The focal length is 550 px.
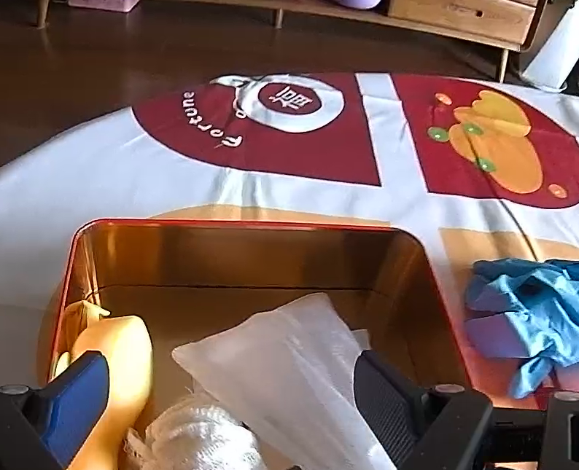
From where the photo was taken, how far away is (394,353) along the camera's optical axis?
0.30m

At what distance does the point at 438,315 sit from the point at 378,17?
1.52 metres

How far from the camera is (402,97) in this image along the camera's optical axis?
21.11 inches

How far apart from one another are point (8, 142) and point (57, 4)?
83.3 cm

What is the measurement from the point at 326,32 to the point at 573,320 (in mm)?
1637

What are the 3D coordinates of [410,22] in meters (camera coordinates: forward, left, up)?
(1.608, -0.394, 0.666)

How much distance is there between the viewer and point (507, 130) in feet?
1.72

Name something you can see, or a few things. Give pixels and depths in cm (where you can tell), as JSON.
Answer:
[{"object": "white knitted cloth", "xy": [203, 458], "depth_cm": 19.4}, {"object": "white mesh bag", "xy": [296, 372]}]

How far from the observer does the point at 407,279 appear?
0.993 feet

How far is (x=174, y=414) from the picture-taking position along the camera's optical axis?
210mm

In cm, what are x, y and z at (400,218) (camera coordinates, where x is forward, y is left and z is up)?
(40.1, -8.3, 1.2)

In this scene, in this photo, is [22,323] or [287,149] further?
[287,149]

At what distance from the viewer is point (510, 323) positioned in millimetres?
289

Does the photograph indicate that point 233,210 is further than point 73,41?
No

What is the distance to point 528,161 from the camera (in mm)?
493

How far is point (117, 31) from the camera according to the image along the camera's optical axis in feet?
5.32

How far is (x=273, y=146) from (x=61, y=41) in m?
1.41

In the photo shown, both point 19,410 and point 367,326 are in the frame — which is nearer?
point 19,410
